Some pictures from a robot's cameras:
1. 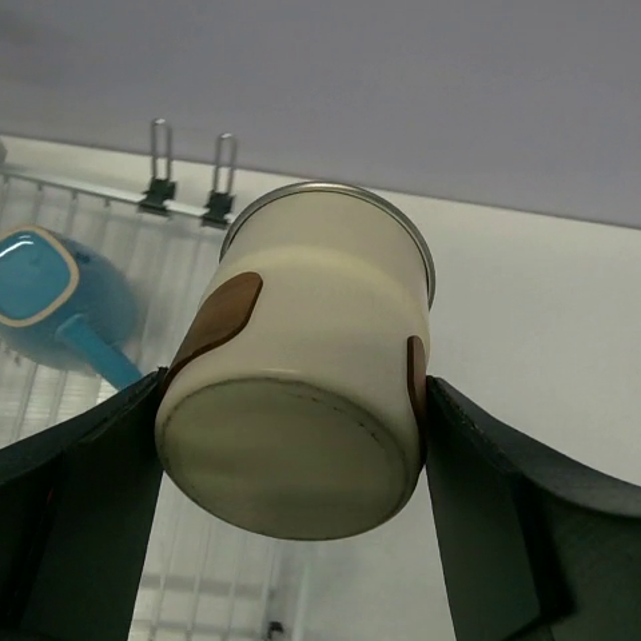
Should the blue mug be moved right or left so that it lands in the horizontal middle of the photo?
right
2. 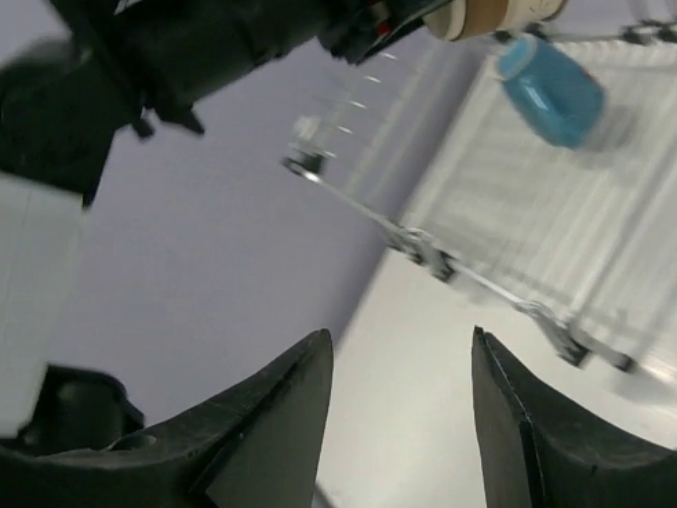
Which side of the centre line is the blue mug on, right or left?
right
